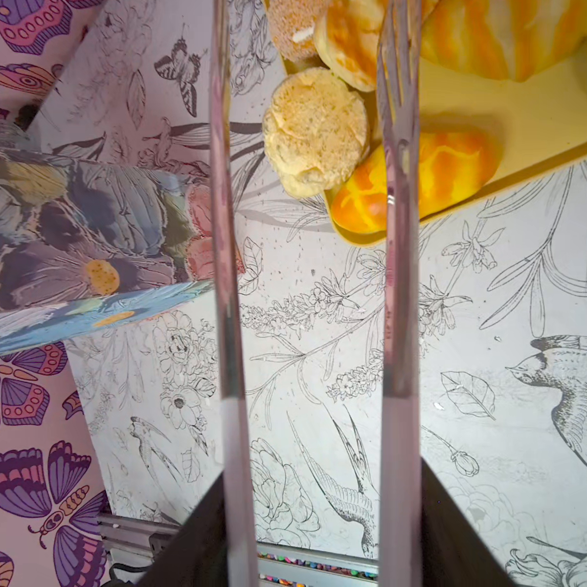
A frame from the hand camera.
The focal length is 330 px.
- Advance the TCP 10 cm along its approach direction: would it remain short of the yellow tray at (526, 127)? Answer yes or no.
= yes
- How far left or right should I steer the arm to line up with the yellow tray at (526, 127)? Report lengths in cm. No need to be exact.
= 13 to the right
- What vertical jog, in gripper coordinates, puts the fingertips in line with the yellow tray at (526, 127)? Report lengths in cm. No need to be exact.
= 8 up
